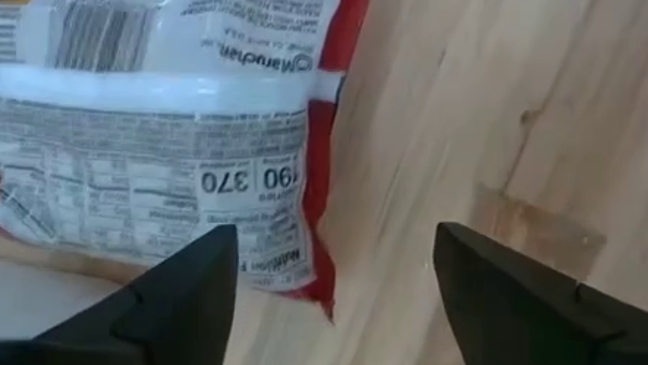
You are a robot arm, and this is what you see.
Please compare the pale wooden desk at (562,69) and the ramen packet at (145,100) and say which is nearer to the camera.
A) the ramen packet
B) the pale wooden desk
Answer: A) the ramen packet
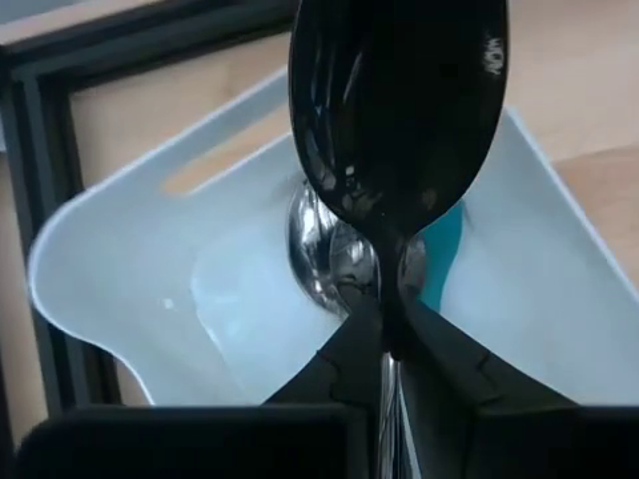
Please compare the surface at (270,79) and the black spoon at (394,120) and say which is nearer to the camera.
A) the surface at (270,79)
B) the black spoon at (394,120)
Answer: B) the black spoon at (394,120)
